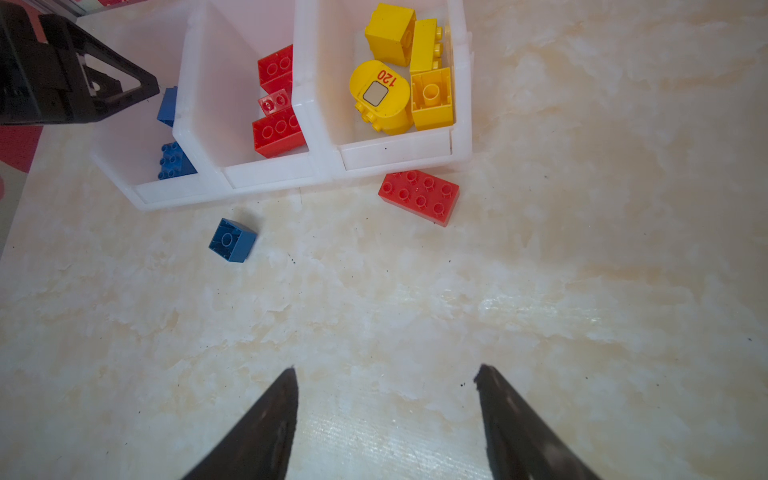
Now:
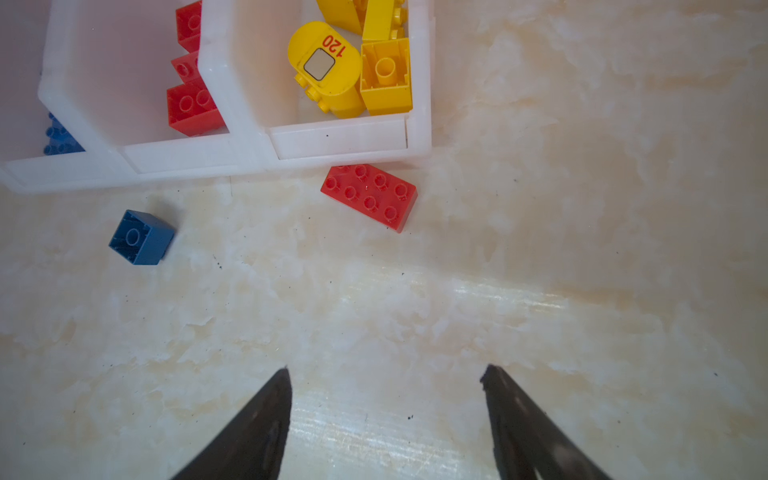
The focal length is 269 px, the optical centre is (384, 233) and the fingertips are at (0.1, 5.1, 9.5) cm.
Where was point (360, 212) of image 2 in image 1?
[412, 210]
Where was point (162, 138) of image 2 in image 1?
[252, 160]
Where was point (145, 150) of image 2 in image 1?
[240, 169]
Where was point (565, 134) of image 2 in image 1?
[588, 134]
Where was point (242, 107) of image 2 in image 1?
[322, 130]
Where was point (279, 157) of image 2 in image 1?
[346, 168]
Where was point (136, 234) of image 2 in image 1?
[229, 237]
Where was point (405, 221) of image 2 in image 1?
[449, 216]
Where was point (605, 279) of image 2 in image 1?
[634, 257]
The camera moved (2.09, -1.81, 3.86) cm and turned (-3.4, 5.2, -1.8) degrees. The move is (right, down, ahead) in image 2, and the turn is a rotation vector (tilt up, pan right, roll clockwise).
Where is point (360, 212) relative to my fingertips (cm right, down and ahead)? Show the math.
In image 1: (412, 210)
Lens distortion: small
With the camera's turn undone = (412, 210) rotated by (3.4, -5.2, 1.8) degrees = (389, 194)
Shift in x = 389 − 360 = 29 px
Pixels from centre = 389 − 384 = 5 px
Depth = (focal length × move right − pixels from centre × move ahead) / shift = (269 × 2.09 − 5 × 3.86) / 29 = (562.21 − 19.3) / 29 = 542.91 / 29 = 18.7 cm
Right of the camera = (x − centre x) × depth / focal length = (360 − 384) × 18.7 / 269 = -1.7 cm
Down from the camera = (y − centre y) × depth / focal length = (212 − 233) × 18.7 / 269 = -1.5 cm
Offset = (right, down, depth) − fingertips = (-1.7, -1.5, 18.7) − (0.1, 5.1, 9.5) = (-1.8, -6.6, 9.2) cm
Would closing now pinch that exact spot? no
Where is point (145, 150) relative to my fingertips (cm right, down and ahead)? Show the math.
In image 1: (240, 169)
Lens distortion: small
With the camera's turn undone = (240, 169) rotated by (3.4, -5.2, 1.8) degrees = (207, 142)
Shift in x = 207 − 145 = 62 px
Pixels from centre = 207 − 384 = -177 px
Depth = (focal length × move right − pixels from centre × move ahead) / shift = (269 × 2.09 − (-177) × 3.86) / 62 = (562.21 − (-683.22)) / 62 = 1245.43 / 62 = 20.1 cm
Right of the camera ≈ -18.0 cm
Down from the camera ≈ -5.8 cm
Offset = (right, down, depth) − fingertips = (-18.0, -5.8, 20.1) − (0.1, 5.1, 9.5) = (-18.1, -10.9, 10.6) cm
Would closing now pinch that exact spot? no
